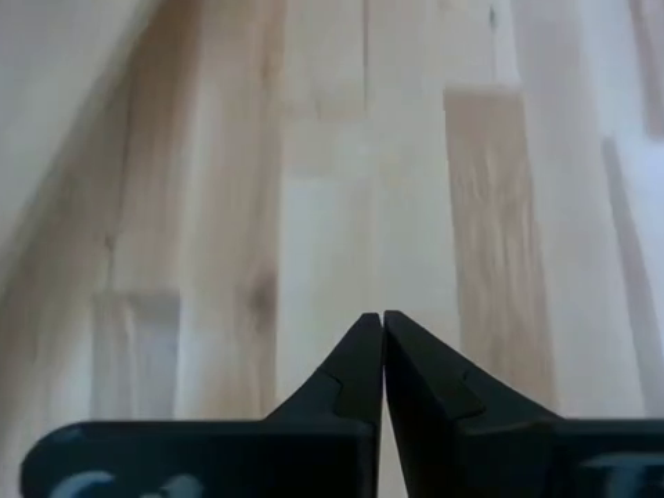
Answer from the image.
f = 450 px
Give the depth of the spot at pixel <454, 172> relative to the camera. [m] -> 0.234m
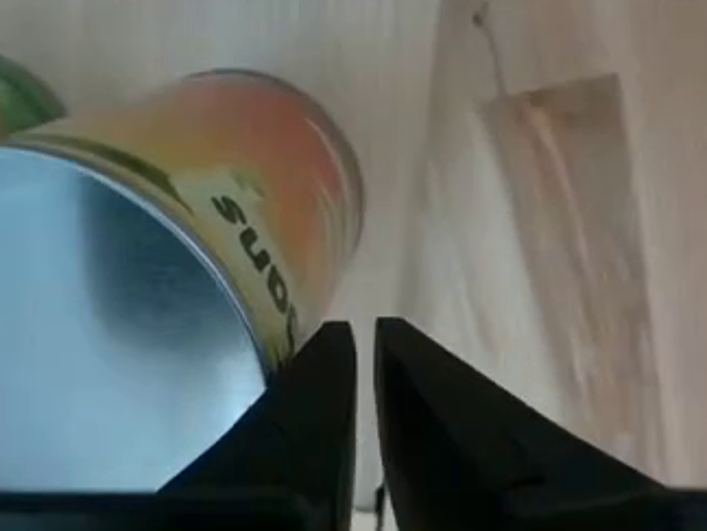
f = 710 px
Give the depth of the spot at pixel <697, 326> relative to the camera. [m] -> 0.227m
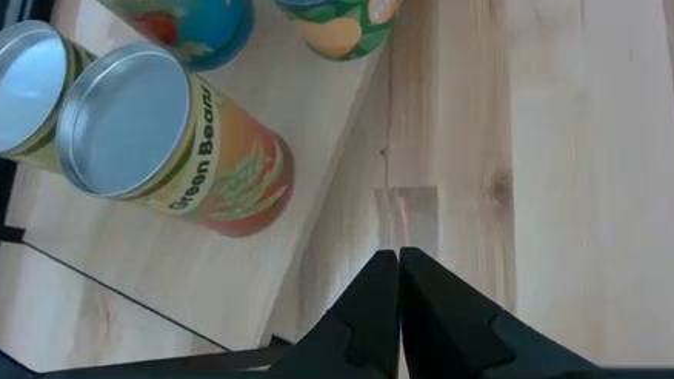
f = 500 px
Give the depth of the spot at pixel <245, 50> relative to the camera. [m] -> 0.316m
